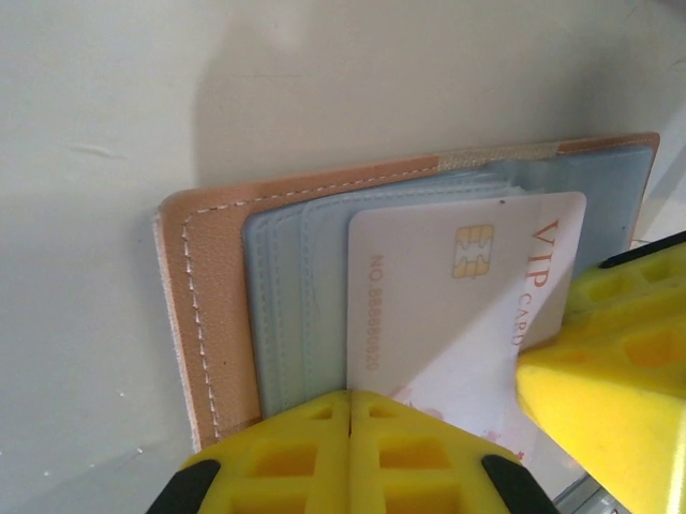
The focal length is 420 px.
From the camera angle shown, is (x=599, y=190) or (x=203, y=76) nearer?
(x=203, y=76)

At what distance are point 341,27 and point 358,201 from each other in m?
0.029

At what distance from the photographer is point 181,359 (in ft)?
0.233

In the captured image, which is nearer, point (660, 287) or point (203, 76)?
point (203, 76)

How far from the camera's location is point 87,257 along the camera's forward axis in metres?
0.060

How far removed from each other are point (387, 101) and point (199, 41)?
0.116 feet

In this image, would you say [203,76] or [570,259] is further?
[570,259]

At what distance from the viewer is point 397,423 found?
75 mm

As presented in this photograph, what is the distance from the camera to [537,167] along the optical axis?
0.337ft

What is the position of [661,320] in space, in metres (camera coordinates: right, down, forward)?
(0.066, 0.013, 0.087)

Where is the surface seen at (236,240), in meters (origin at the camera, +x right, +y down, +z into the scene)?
(-0.017, -0.003, 0.068)

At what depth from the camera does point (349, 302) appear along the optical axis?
0.082 meters

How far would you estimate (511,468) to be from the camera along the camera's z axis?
0.199ft

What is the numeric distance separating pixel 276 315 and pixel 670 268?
0.320ft

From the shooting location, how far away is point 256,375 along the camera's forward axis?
0.079m

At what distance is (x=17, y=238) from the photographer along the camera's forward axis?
5.4cm

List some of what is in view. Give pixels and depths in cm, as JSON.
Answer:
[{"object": "card holder", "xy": [209, 311], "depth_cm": 6.9}, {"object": "table", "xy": [130, 96], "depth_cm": 5.6}]

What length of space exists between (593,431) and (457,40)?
3.33 inches
